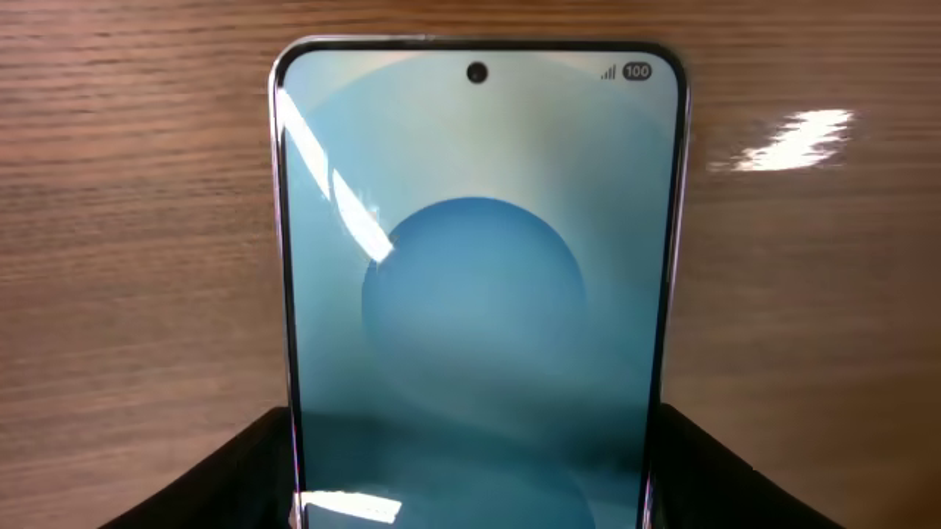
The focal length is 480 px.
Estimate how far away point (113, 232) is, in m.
0.131
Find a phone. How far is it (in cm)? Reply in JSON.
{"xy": [478, 155], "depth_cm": 8.1}
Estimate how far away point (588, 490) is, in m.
0.093
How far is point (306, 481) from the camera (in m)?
0.093
